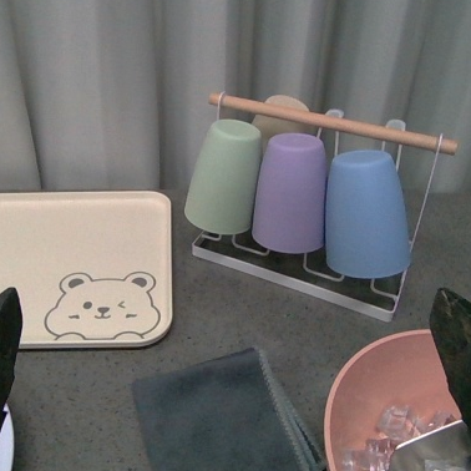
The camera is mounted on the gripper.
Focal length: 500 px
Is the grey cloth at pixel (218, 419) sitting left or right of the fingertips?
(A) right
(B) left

(A) right

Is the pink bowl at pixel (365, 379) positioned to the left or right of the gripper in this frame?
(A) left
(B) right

(B) right

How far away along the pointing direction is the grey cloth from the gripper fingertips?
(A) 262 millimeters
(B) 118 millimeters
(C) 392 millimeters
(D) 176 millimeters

(D) 176 millimeters

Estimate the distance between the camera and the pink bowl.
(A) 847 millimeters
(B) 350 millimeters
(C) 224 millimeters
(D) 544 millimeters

(B) 350 millimeters

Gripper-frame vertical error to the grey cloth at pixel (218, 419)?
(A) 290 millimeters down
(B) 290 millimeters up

(A) 290 millimeters down

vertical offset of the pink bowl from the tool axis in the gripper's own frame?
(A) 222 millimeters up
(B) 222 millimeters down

(B) 222 millimeters down

